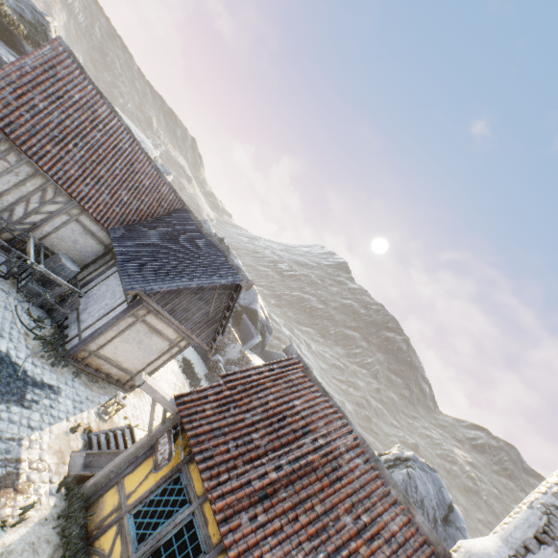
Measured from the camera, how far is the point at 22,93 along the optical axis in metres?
9.77

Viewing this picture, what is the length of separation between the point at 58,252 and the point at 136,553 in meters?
10.3

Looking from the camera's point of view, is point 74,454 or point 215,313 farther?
point 215,313

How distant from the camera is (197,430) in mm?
6854

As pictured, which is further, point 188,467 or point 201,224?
point 201,224

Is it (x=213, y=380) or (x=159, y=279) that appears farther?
(x=213, y=380)

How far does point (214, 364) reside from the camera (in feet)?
76.2

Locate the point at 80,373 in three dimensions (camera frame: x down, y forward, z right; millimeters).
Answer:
(3012, 10228, -6367)

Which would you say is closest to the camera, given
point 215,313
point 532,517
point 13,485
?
point 532,517

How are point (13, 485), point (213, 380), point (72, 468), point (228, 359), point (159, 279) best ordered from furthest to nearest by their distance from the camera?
point (228, 359) → point (213, 380) → point (159, 279) → point (72, 468) → point (13, 485)

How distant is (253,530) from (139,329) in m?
7.23

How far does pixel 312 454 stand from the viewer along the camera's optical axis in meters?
7.00

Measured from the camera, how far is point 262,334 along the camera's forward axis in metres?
32.5

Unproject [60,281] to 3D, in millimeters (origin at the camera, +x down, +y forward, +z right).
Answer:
(84, 10711, -7378)

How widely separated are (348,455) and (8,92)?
46.1 feet

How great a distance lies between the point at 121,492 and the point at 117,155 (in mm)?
11796

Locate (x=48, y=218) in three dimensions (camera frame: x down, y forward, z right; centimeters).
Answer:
(-217, 1118, -819)

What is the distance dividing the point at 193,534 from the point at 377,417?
234ft

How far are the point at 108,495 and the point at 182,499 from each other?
1962mm

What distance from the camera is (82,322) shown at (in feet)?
35.4

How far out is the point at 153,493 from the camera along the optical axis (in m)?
6.72

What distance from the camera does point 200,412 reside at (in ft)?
23.8

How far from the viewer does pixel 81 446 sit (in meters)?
8.31
